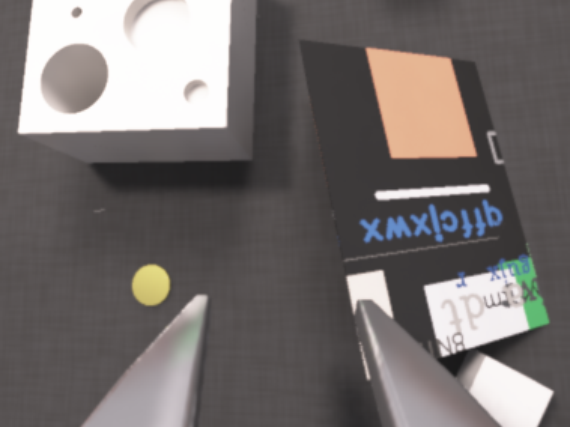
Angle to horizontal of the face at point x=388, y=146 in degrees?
39
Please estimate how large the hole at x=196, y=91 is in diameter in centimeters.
1.1
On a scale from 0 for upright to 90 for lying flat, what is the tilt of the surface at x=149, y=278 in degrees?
90
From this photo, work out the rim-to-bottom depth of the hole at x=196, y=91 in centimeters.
0.6
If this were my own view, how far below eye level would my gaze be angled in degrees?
81
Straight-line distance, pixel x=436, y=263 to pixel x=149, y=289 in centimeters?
14.0
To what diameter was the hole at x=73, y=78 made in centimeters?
3.4
